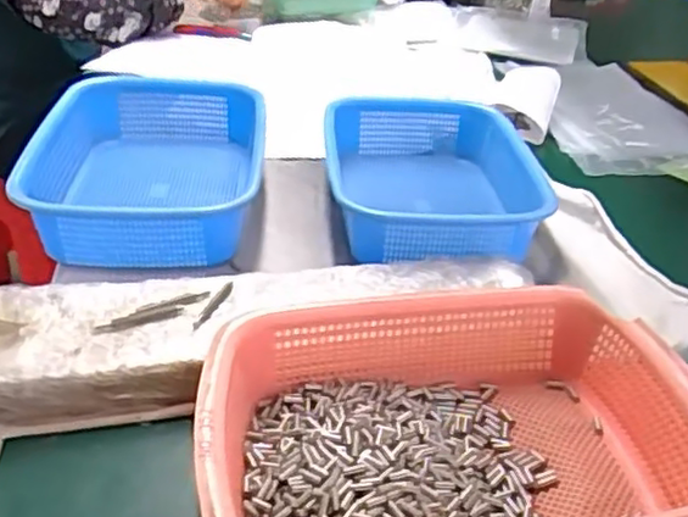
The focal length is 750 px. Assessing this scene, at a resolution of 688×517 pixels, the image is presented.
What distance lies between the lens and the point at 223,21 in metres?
1.312

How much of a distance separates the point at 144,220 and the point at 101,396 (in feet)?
0.559

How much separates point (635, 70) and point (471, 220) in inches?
28.03

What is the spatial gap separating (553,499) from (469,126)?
1.643 feet

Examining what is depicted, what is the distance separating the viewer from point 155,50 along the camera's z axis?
1190 mm

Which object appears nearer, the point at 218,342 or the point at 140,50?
the point at 218,342

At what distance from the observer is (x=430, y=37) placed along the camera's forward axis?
1.307m

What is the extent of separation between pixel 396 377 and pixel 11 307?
27.7cm

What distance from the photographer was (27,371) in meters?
0.494

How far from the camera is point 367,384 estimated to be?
53.0 centimetres

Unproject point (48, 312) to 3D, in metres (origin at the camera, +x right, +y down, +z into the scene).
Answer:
(-0.208, 0.038, 0.544)

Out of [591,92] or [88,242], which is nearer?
[88,242]

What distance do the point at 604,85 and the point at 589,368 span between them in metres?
0.747

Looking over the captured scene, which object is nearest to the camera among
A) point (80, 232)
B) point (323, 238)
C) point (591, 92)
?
point (80, 232)

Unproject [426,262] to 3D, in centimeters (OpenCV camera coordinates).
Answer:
(7.1, 0.3, 63.2)

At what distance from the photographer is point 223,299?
57.4cm

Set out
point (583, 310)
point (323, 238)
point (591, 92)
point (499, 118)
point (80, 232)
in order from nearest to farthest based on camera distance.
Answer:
point (583, 310) < point (80, 232) < point (323, 238) < point (499, 118) < point (591, 92)

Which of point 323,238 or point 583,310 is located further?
point 323,238

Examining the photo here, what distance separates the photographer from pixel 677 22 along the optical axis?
1.630 metres

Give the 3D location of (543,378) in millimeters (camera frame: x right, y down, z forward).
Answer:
(151, 90, 555)

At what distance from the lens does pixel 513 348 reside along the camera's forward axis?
55.1 cm

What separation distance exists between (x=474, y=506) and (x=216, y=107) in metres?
0.550

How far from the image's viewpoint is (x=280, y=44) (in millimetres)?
1117
